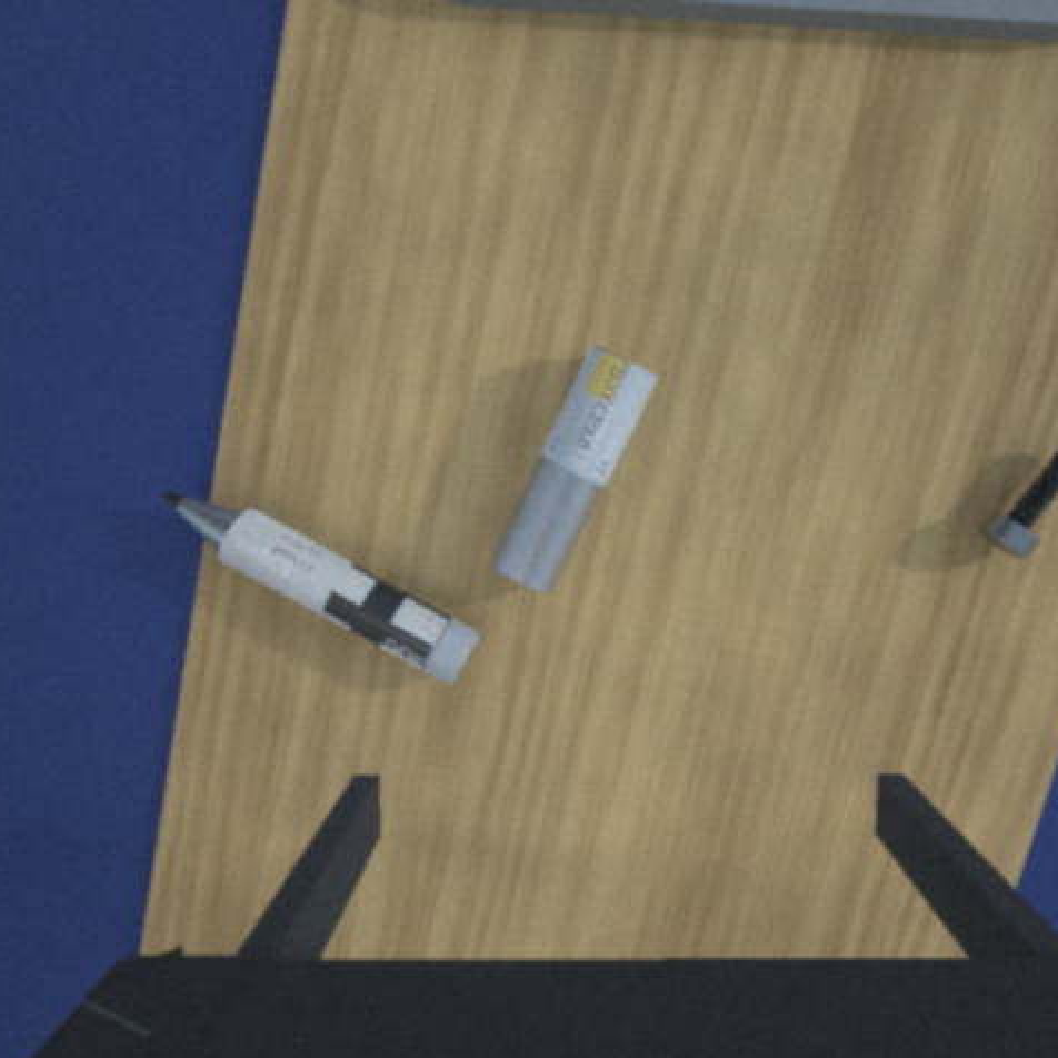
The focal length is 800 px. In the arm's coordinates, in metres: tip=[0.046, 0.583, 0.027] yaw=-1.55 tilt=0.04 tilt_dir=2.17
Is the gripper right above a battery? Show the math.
Battery: at (572, 470)
Going straight down, the gripper lands at: (619, 651)
Gap right in the picture ≈ -0.014 m
Gap up in the picture ≈ 0.058 m
Picture right, in the arm's axes = (cos(yaw), sin(yaw)) = (cos(-1.55), sin(-1.55)) = (0.021, -1.000)
Picture up, in the arm's axes = (-sin(yaw), cos(yaw)) = (1.000, 0.021)
Move = gap right × picture right + gap up × picture up = -0.014 × (0.021, -1.000) + 0.058 × (1.000, 0.021) = (0.058, 0.015) m
Target = tip + move = (0.046, 0.583) + (0.058, 0.015) = (0.104, 0.598) m
Distance to move = √(0.058² + 0.015²) = 0.060 m
Lined up (within 0.02 m)? 0.060 ≥ 0.02, so no
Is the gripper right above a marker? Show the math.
Marker: at (332, 585)
Going straight down, the gripper lands at: (619, 651)
Gap right in the picture ≈ -0.085 m
Gap up in the picture ≈ 0.024 m
Picture right, in the arm's axes = (cos(yaw), sin(yaw)) = (cos(-1.55), sin(-1.55)) = (0.021, -1.000)
Picture up, in the arm's axes = (-sin(yaw), cos(yaw)) = (1.000, 0.021)
Move = gap right × picture right + gap up × picture up = -0.085 × (0.021, -1.000) + 0.024 × (1.000, 0.021) = (0.022, 0.086) m
Target = tip + move = (0.046, 0.583) + (0.022, 0.086) = (0.068, 0.669) m
Distance to move = √(0.022² + 0.086²) = 0.089 m
Lined up (within 0.02 m)? 0.089 ≥ 0.02, so no
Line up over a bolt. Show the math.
Bolt: at (1032, 505)
Going straight down, the gripper lands at: (619, 651)
Gap right in the picture ≈ 0.118 m
Gap up in the picture ≈ 0.048 m
Picture right, in the arm's axes = (cos(yaw), sin(yaw)) = (cos(-1.55), sin(-1.55)) = (0.021, -1.000)
Picture up, in the arm's axes = (-sin(yaw), cos(yaw)) = (1.000, 0.021)
Move = gap right × picture right + gap up × picture up = 0.118 × (0.021, -1.000) + 0.048 × (1.000, 0.021) = (0.050, -0.117) m
Target = tip + move = (0.046, 0.583) + (0.050, -0.117) = (0.096, 0.466) m
Distance to move = √(0.050² + (-0.117)²) = 0.127 m
Lined up before moving (within 0.02 m)? 0.127 ≥ 0.02, so no
